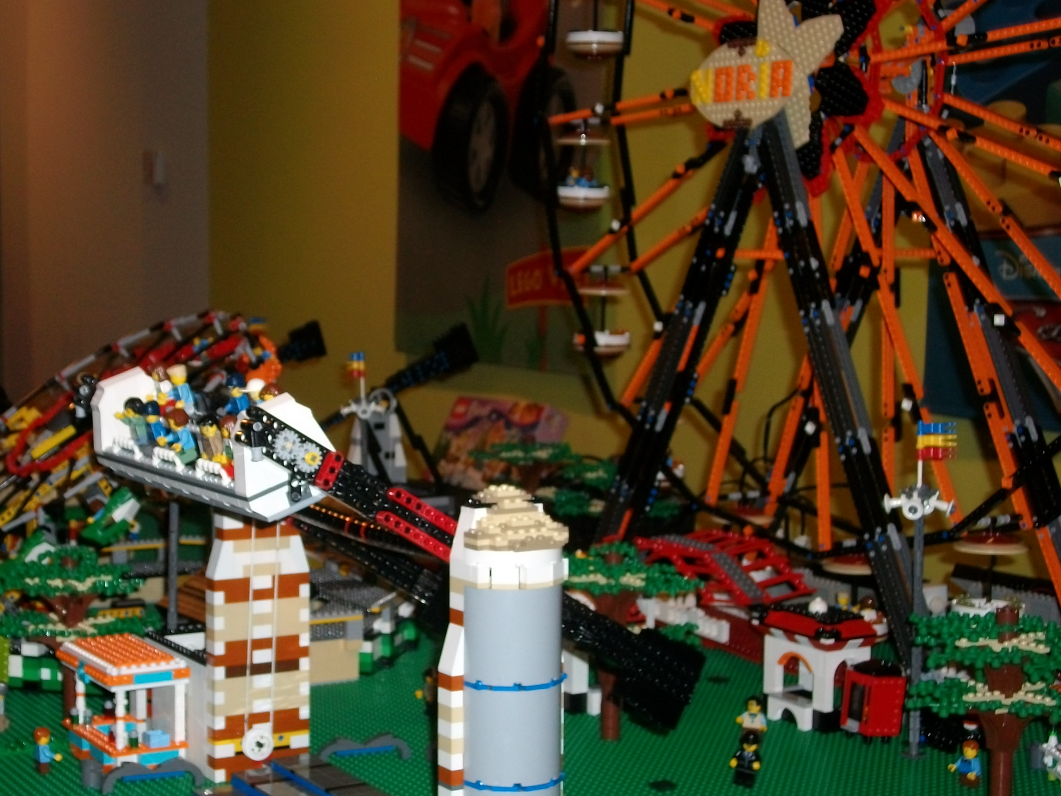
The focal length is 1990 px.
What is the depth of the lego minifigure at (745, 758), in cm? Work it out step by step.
Opposite edges: (757, 731), (736, 784)
Physical size ≈ 4.3 cm
Size in the image = sqrt((757 - 736)^2 + (784 - 731)^2) = 57 px
Depth = focal length * physical size / size in the image = 1990 * 4.3 / 57 = 150.1 cm
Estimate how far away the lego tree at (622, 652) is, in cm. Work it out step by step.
Opposite edges: (633, 547), (633, 716)
Physical size ≈ 14.0 cm
Size in the image = 716 - 547 = 169 px
Depth = focal length * physical size / size in the image = 1990 * 14.0 / 169 = 164.9 cm
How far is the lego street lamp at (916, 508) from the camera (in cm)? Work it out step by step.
Opposite edges: (921, 421), (910, 757)
Physical size ≈ 26.9 cm
Size in the image = sqrt((921 - 910)^2 + (757 - 421)^2) = 336 px
Depth = focal length * physical size / size in the image = 1990 * 26.9 / 336 = 159.3 cm
